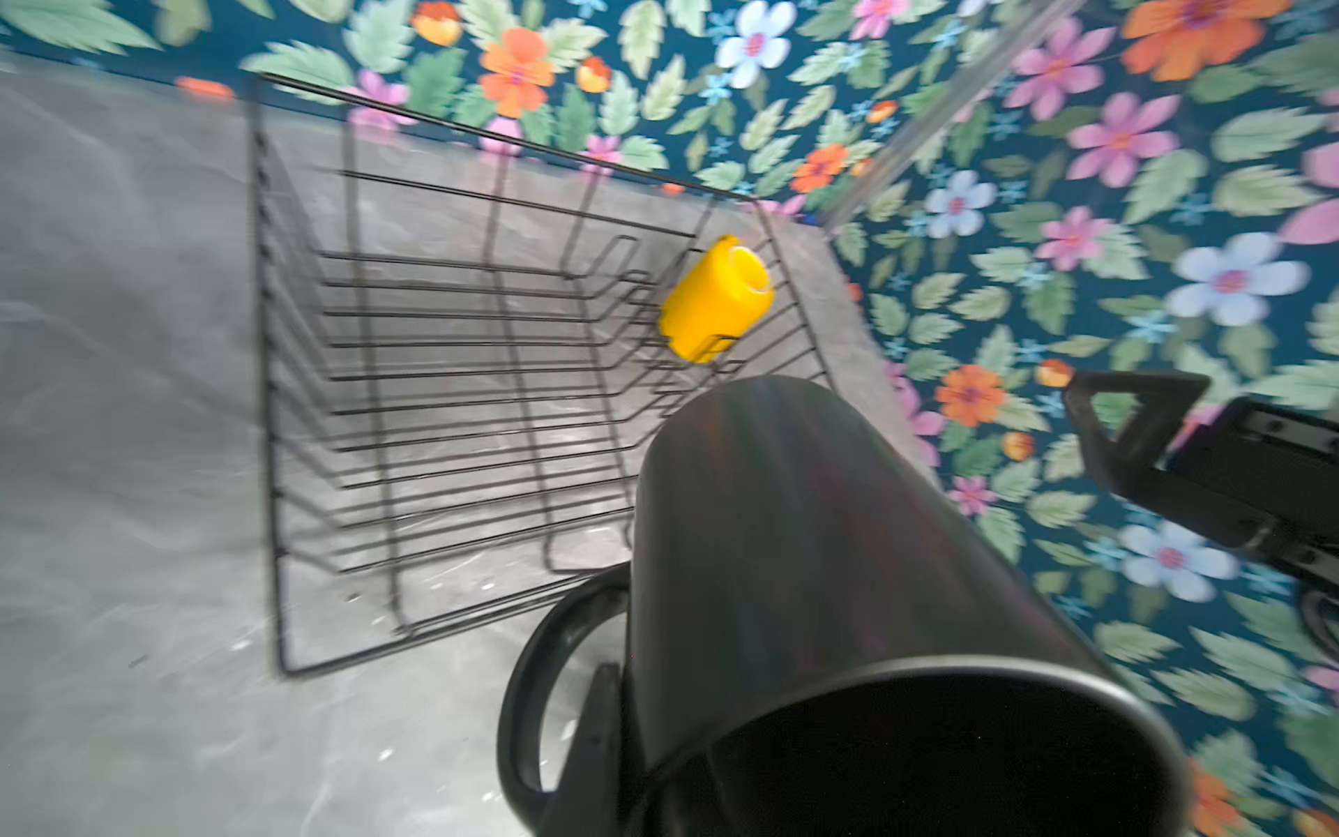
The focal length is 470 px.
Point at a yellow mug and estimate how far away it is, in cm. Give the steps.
Location: (722, 294)
Opposite edges: (685, 277), (746, 330)
Size in the image = √((746 − 685)² + (330 − 277)²) = 81 px
Physical size ≈ 7.7 cm
Distance from the camera = focal length × physical size / size in the image = 470 × 7.7 / 81 = 44.7 cm
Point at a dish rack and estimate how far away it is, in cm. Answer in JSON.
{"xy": [476, 379], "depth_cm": 40.4}
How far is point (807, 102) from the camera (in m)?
0.622
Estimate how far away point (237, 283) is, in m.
0.346
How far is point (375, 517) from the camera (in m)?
0.331
